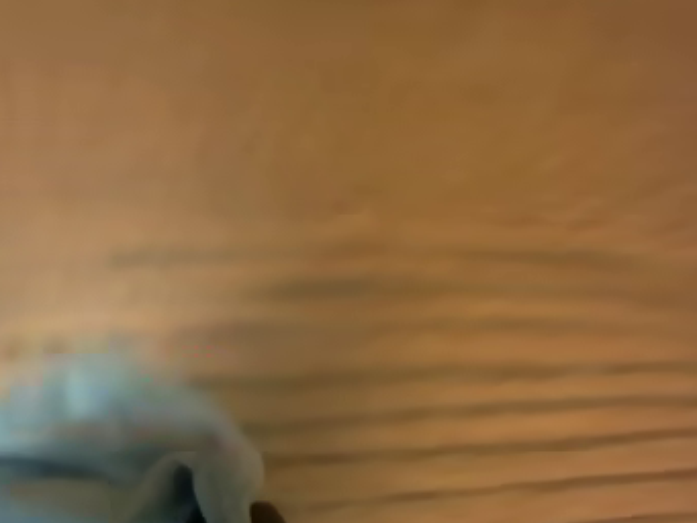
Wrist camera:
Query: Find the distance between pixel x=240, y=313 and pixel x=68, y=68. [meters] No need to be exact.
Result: 0.08
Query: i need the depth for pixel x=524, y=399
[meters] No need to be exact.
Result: 0.18
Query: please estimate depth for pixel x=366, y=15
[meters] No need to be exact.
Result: 0.20
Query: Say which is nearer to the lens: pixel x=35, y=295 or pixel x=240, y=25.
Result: pixel x=35, y=295
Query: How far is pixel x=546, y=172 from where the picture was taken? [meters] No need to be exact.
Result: 0.21
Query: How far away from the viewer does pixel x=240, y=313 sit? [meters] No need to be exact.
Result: 0.16
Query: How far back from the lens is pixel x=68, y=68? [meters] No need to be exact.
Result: 0.17
